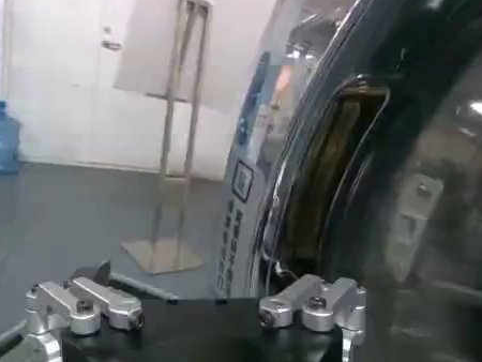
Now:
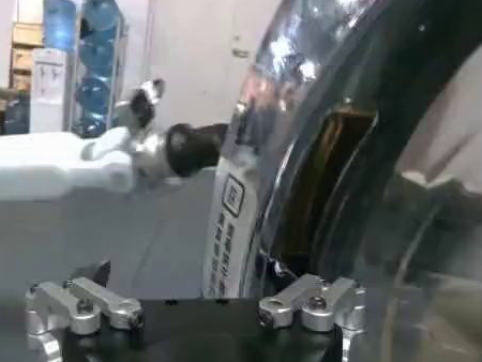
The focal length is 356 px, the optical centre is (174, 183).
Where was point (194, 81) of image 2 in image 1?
[63, 74]
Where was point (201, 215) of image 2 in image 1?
[73, 217]
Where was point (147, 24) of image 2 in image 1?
[4, 7]
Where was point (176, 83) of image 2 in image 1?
[43, 74]
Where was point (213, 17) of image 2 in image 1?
[80, 6]
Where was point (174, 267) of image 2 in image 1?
[33, 280]
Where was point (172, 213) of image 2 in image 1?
[39, 218]
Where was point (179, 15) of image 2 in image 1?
[42, 0]
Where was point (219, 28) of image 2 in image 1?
[87, 18]
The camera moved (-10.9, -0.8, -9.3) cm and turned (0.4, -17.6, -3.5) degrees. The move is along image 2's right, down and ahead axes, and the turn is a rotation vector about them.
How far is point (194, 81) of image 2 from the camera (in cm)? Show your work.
In image 1: (63, 74)
Lens distortion: small
With the camera's turn undone = (63, 74) rotated by (-0.4, 17.6, 3.5) degrees = (182, 78)
Disparity in x = 182 − 194 = -12 px
Pixels from centre = 182 − 174 = 8 px
Depth = (focal length × move right − pixels from centre × move ahead) ÷ disparity = (356 × (-10.9) − 8 × (-9.3)) ÷ (-12) = (-3880.4 − (-74.4)) ÷ (-12) = -3806 ÷ (-12) = 317.2 cm
